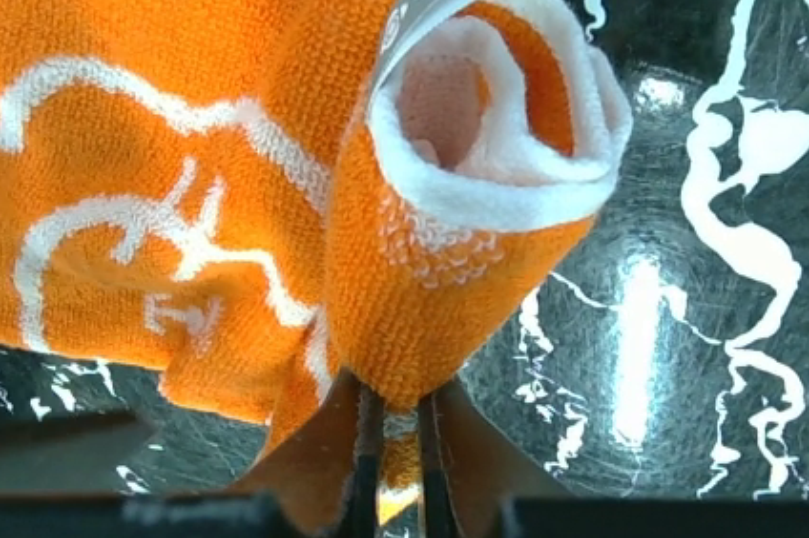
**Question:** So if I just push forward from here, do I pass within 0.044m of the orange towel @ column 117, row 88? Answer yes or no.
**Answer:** no

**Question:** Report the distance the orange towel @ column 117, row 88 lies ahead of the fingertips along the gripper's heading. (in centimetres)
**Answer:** 3.6cm

